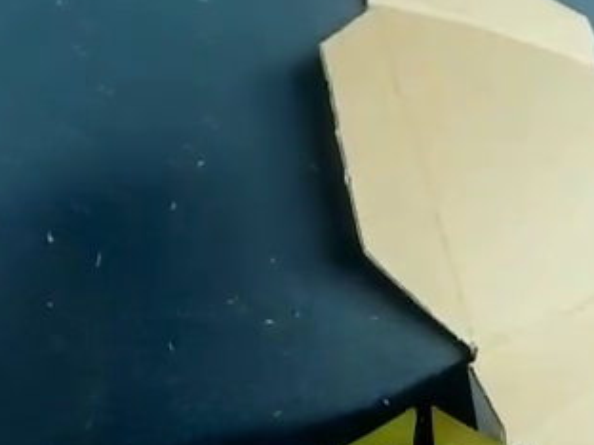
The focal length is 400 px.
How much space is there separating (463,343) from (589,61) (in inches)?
8.74

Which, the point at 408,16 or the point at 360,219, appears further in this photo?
the point at 408,16

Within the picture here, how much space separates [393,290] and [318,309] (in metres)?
0.024

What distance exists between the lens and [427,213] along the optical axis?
0.410 ft

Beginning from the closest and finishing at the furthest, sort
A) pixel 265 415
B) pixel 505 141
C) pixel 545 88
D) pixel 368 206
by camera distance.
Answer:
pixel 265 415
pixel 368 206
pixel 505 141
pixel 545 88

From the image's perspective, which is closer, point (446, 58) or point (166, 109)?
point (166, 109)

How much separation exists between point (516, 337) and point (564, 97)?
14.1cm

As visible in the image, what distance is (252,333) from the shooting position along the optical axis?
0.101 m

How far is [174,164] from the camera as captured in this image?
0.108m

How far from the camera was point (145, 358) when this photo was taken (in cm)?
9.2

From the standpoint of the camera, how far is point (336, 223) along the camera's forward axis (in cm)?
11.6

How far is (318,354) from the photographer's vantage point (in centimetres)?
10.4

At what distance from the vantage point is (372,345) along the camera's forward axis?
10.9 centimetres

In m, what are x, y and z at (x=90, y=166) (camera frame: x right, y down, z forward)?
(-0.059, -0.017, 0.101)

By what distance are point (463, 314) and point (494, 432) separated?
0.044 m

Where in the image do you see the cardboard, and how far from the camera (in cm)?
(539, 183), 14.8 cm

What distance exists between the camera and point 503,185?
140 mm

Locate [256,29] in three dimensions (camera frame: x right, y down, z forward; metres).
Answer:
(-0.018, -0.066, 0.128)
